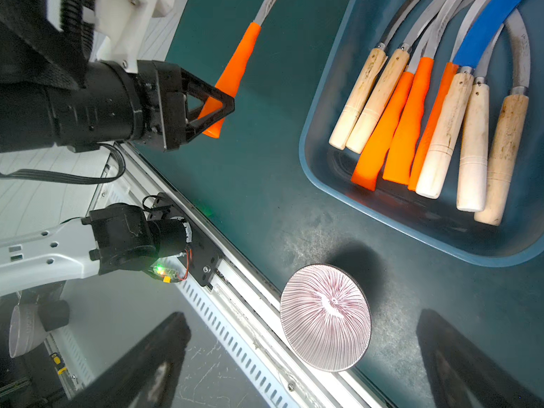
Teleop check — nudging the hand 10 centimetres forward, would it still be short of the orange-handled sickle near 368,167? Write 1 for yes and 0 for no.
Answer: 1
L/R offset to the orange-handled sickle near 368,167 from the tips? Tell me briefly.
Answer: Close to 9.0 centimetres right.
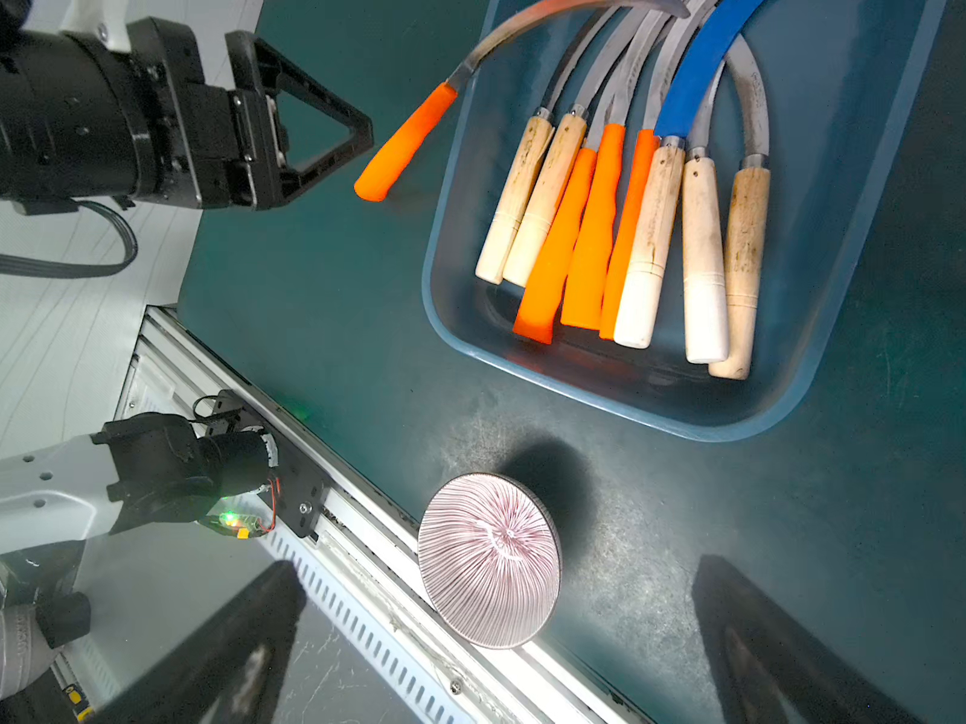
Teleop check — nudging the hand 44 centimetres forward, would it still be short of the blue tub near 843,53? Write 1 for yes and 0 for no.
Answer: 0
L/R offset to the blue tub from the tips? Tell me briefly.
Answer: Close to 22.8 centimetres right.
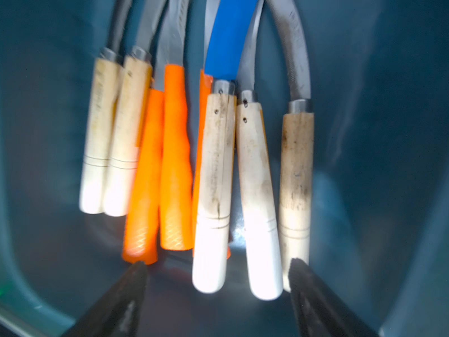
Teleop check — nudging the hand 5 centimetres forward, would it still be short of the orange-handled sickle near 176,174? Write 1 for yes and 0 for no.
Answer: 1
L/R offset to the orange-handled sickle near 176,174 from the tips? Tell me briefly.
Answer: Close to 3.1 centimetres left.
